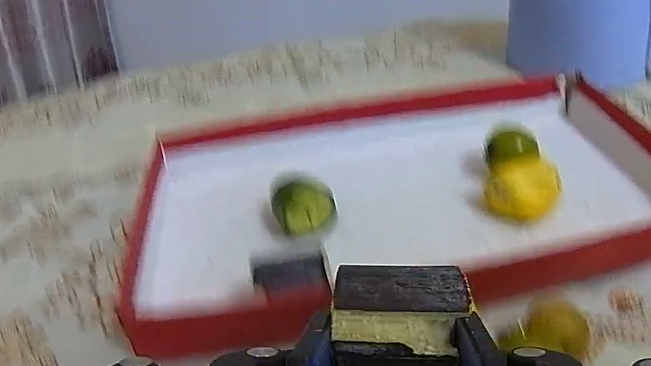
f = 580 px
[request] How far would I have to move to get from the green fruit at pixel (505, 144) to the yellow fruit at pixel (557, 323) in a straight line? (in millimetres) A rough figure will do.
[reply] 158
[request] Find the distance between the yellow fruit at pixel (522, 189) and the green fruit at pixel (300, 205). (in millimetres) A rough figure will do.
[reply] 126
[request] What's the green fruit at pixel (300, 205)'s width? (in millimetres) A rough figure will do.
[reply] 36
